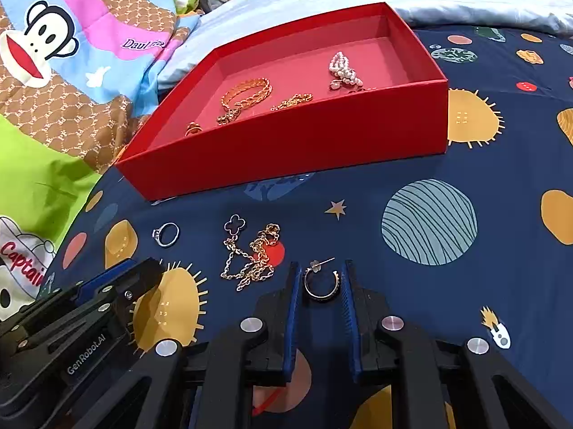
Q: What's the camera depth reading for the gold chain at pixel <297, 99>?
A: Approximately 24.4 centimeters
